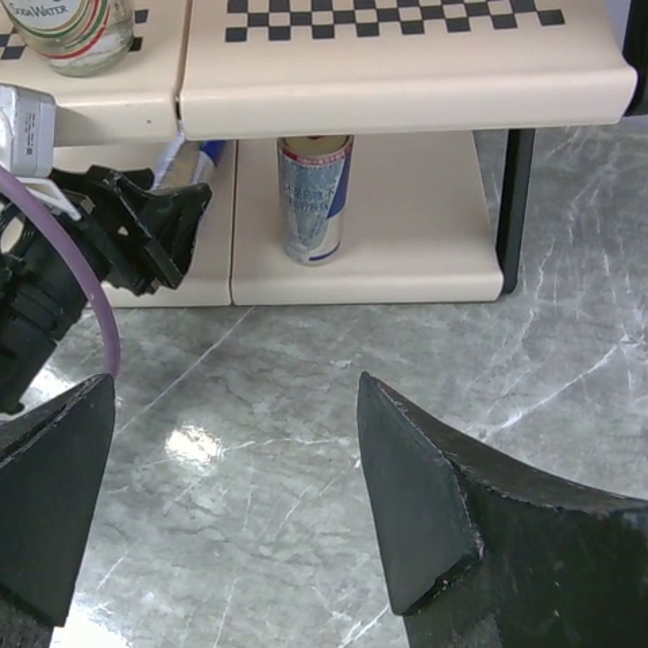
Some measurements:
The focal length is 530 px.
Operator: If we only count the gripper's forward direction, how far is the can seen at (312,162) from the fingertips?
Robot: 0.225 metres
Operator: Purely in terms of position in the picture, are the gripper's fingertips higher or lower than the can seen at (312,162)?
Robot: lower
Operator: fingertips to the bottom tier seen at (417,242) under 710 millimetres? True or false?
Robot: true
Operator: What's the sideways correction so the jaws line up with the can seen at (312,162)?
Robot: 0.044 metres to the right
